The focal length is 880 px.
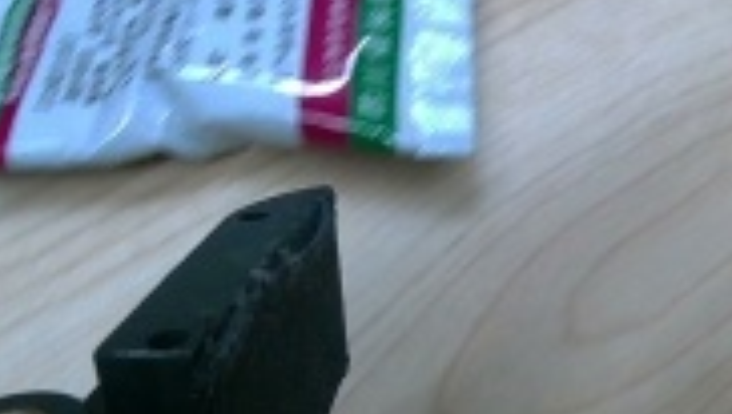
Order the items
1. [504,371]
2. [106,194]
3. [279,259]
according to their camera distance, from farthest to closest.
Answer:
[106,194], [504,371], [279,259]

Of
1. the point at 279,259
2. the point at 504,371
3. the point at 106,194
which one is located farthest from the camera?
the point at 106,194

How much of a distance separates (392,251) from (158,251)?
34 mm

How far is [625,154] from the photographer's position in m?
0.130

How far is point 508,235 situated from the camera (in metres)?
0.127

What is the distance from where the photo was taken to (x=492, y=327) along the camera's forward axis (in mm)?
122

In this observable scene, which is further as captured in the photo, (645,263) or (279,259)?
(645,263)

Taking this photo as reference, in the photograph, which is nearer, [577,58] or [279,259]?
[279,259]

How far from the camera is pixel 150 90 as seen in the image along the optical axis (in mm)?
133

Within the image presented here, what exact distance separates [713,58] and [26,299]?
10.9 cm

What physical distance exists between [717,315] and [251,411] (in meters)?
0.072

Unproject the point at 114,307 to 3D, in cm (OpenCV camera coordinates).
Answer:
(-3.4, 1.5, 13.3)

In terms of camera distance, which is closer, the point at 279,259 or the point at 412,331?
the point at 279,259

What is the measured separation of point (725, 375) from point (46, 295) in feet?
0.317

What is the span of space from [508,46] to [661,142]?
0.030 m

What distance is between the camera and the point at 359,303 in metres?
0.127

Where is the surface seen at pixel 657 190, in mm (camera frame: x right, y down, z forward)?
(44, -3, 126)

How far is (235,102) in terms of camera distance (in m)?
0.129

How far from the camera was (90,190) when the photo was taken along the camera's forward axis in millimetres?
142

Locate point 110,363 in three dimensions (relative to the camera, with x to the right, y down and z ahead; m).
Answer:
(-0.018, 0.012, 0.069)

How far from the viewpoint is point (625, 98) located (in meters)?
0.134

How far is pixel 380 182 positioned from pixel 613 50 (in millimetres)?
43

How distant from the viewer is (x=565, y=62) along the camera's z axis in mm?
138
